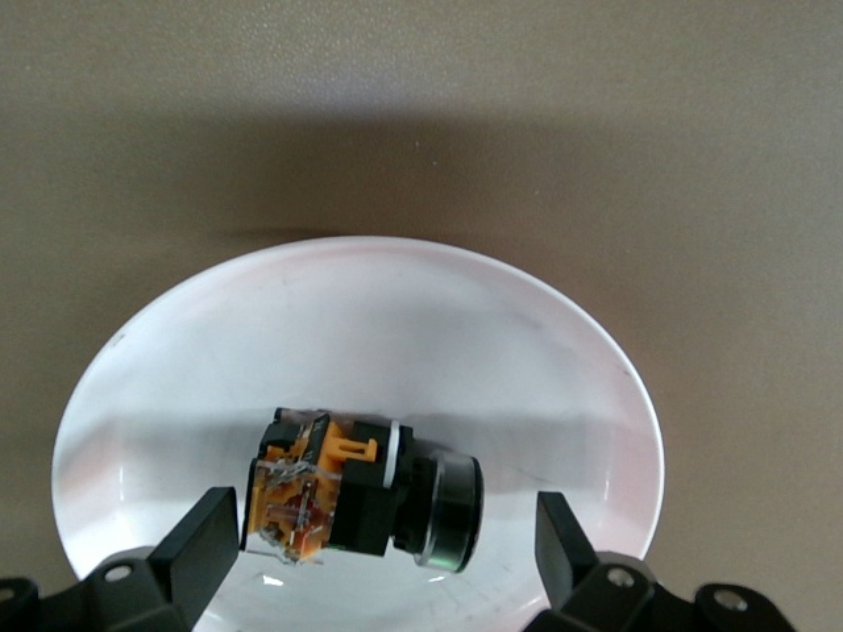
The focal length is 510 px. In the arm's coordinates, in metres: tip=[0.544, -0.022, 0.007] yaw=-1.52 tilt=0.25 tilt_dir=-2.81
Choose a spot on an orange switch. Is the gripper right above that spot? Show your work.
Orange switch: pixel (362, 490)
Going straight down, the gripper lands at: (391, 503)
Offset right in the picture ≈ -0.007 m
Offset up in the picture ≈ 0.019 m
Picture right, in the arm's axes = (cos(yaw), sin(yaw)) = (cos(-1.52), sin(-1.52)) = (0.051, -0.999)
Picture up, in the arm's axes = (-sin(yaw), cos(yaw)) = (0.999, 0.051)
Move = offset right · picture right + offset up · picture up = -0.007 · (0.051, -0.999) + 0.019 · (0.999, 0.051) = (0.019, 0.008) m
Goal = tip + move = (0.544, -0.022) + (0.019, 0.008) = (0.563, -0.014) m
Distance to move = √(0.019² + 0.008²) = 0.021 m
Lined up (within 0.02 m)? 0.021 ≥ 0.02, so no
